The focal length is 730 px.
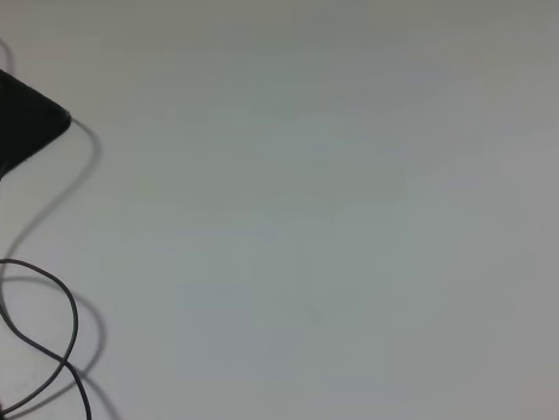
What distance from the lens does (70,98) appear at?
22.40 inches

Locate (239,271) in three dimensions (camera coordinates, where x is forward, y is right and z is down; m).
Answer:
(0.455, -0.025, 0.038)

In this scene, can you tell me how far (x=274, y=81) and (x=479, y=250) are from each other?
214mm

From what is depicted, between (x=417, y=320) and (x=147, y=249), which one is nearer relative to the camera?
(x=417, y=320)

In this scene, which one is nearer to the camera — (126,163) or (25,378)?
(25,378)

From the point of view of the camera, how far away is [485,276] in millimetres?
450

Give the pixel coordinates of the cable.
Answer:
[49,307]

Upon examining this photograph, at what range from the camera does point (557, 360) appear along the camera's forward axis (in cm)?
41.1

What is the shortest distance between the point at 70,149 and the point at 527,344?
334mm

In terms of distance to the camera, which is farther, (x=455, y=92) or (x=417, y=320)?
(x=455, y=92)

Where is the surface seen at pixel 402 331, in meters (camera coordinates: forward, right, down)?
(0.424, 0.071, 0.070)

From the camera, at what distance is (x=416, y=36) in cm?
61.4

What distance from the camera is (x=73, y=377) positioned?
0.41 m

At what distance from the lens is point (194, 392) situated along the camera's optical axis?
0.40 meters

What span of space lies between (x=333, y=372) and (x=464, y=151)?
202mm

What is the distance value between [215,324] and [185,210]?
9.4 centimetres

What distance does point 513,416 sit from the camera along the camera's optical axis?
15.31 inches

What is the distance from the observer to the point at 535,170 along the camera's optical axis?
1.673 ft
